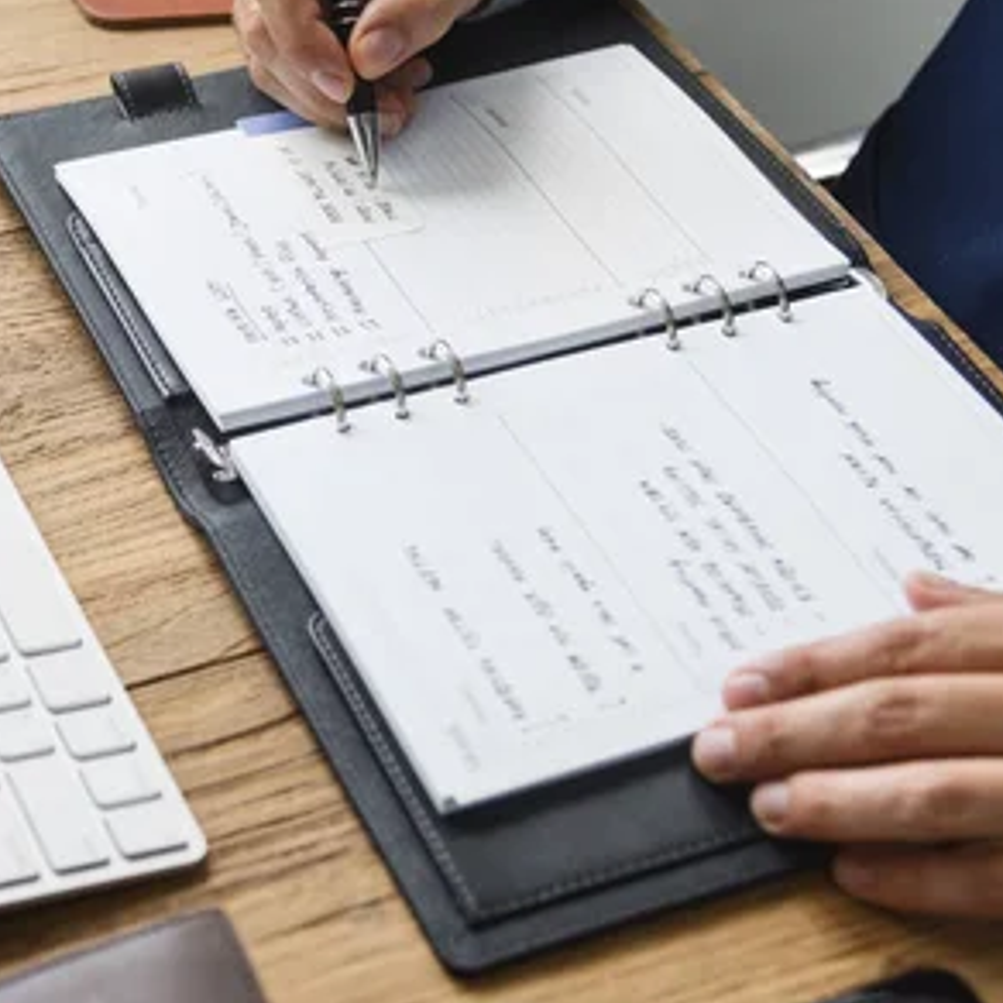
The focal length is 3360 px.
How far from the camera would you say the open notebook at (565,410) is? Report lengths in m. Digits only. 0.997
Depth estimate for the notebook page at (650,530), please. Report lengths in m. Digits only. 0.956
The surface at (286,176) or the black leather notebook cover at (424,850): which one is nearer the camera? black leather notebook cover at (424,850)
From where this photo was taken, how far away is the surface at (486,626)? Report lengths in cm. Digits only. 92.7
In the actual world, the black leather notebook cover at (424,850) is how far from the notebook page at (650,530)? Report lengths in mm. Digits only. 128
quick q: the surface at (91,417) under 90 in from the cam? Yes
